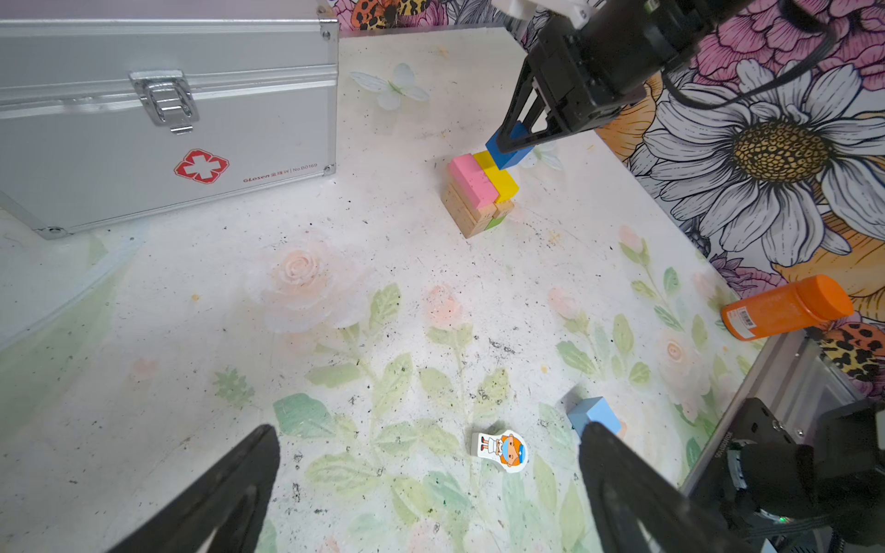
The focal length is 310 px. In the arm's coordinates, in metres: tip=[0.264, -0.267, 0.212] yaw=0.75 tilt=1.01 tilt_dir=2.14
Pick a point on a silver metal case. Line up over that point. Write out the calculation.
Silver metal case: at (162, 120)
Spot straight below the gripper: (364, 453)
Offset right in the image ≈ -0.172 m
Offset up in the image ≈ 0.194 m
Image right, in the arm's axes = (cos(yaw), sin(yaw)) = (cos(0.75), sin(0.75)) = (0.732, 0.682)
Image up, in the arm's axes = (-sin(yaw), cos(yaw)) = (-0.682, 0.732)
Move = offset right * image right + offset up * image up = -0.172 * (0.732, 0.682) + 0.194 * (-0.682, 0.732) = (-0.258, 0.025) m
Goal = tip + move = (0.264, -0.267) + (-0.258, 0.025) = (0.006, -0.242) m
Length of the move = sqrt((-0.258)^2 + 0.025^2) = 0.259 m
Lined up to begin with (within 0.02 m)? 0.259 >= 0.02, so no
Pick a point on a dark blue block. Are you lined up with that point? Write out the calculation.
Dark blue block: at (504, 161)
Spot straight below the gripper: (364, 453)
Offset right in the image ≈ 0.107 m
Offset up in the image ≈ 0.242 m
Image right, in the arm's axes = (cos(yaw), sin(yaw)) = (cos(0.75), sin(0.75)) = (0.732, 0.682)
Image up, in the arm's axes = (-sin(yaw), cos(yaw)) = (-0.682, 0.732)
Move = offset right * image right + offset up * image up = 0.107 * (0.732, 0.682) + 0.242 * (-0.682, 0.732) = (-0.087, 0.250) m
Goal = tip + move = (0.264, -0.267) + (-0.087, 0.250) = (0.177, -0.017) m
Length of the move = sqrt((-0.087)^2 + 0.250^2) = 0.265 m
Lined up (within 0.02 m)? 0.265 >= 0.02, so no
